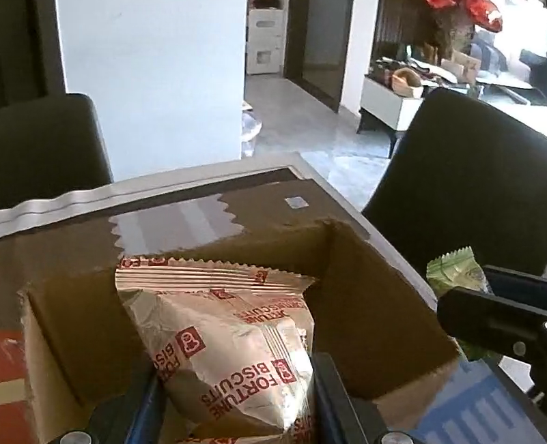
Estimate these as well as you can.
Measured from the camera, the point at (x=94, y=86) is 118.3 cm away.
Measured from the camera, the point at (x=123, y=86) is 122.9 cm away.
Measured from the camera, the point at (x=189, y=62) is 128.0 cm away.
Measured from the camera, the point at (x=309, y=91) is 333.3 cm away.
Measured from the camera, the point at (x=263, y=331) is 10.7 cm away.
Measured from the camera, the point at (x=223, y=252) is 28.1 cm away.
